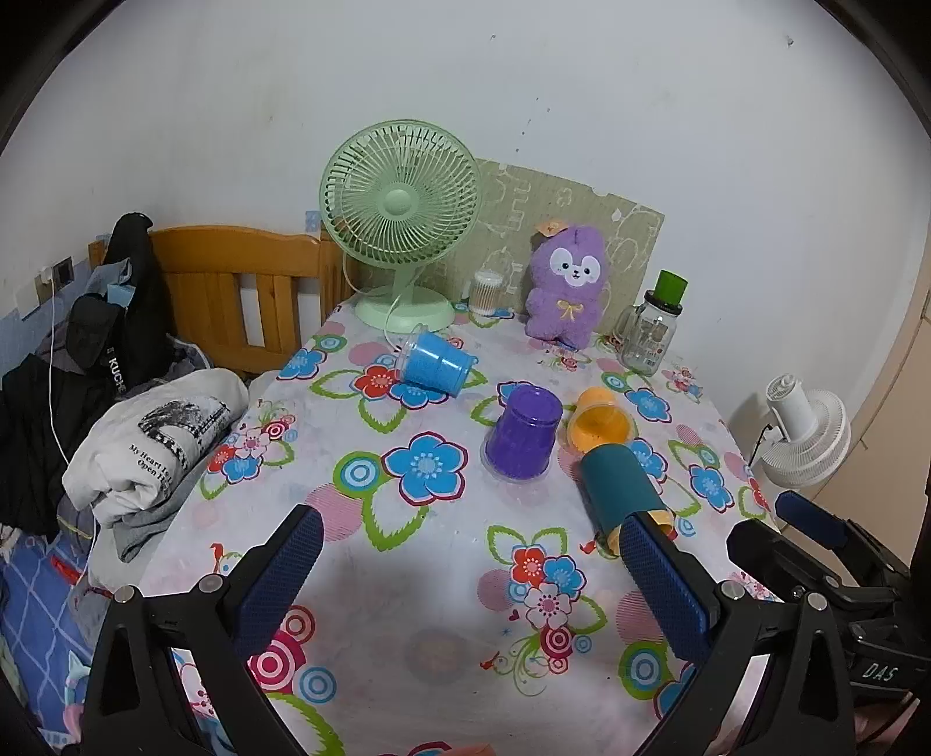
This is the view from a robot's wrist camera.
- From the camera's view, which way should the purple plush toy not be slid if it is meant to get closer to the green desk fan sideways: right or left?
- Right.
- If the image were rotated 180 degrees in its own plane, which side of the blue cup at pixel 434,364 would the orange cup at pixel 597,419 be on, left or right?
- Left.
- Seen from the camera, does reaching the purple plush toy from its left put the hand between the green desk fan and the purple plush toy?
- Yes.
- Suppose you tipped the photo onto its side so its top edge faced right. Which of the cotton swab jar or the orange cup at pixel 597,419 would sit nearer the left edge?
- The orange cup.
- Which would be more likely to stick out past the edges of a small coaster if placed on it, the purple cup at pixel 522,434 or the purple plush toy?
- The purple plush toy.
- If a robot that mixes up left and right were told to grab the one on the right in this view, which of the orange cup at pixel 597,419 or the blue cup at pixel 434,364 would it grab?
- The blue cup.
